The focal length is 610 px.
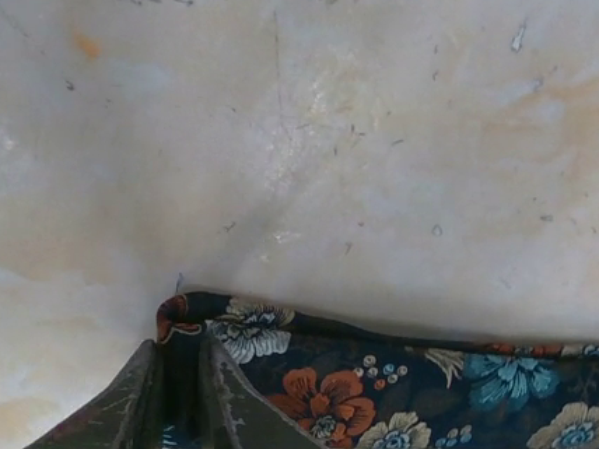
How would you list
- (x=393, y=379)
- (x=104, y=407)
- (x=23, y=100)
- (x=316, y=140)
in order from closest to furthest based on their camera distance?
1. (x=104, y=407)
2. (x=23, y=100)
3. (x=316, y=140)
4. (x=393, y=379)

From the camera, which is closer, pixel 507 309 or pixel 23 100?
pixel 23 100

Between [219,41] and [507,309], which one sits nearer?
[219,41]

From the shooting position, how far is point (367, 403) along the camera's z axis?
0.532 feet

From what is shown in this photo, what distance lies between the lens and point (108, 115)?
127mm

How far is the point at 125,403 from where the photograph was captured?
0.094 m

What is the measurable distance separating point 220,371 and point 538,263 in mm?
97

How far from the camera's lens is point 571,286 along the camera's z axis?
177mm

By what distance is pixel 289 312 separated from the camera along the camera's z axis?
15.8 cm

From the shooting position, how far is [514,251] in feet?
0.549

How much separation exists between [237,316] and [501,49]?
0.085 metres

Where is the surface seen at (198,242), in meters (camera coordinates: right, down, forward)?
(-0.025, 0.004, 0.144)

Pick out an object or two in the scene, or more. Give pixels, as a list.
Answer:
- floral tie (472, 395)

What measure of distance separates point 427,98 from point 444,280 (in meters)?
0.049

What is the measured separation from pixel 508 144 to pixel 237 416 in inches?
3.84

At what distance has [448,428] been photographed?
17.3 centimetres

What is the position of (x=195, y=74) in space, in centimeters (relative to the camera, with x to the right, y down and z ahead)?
(-2.2, -3.1, 12.8)

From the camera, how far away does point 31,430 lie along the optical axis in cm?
15.5
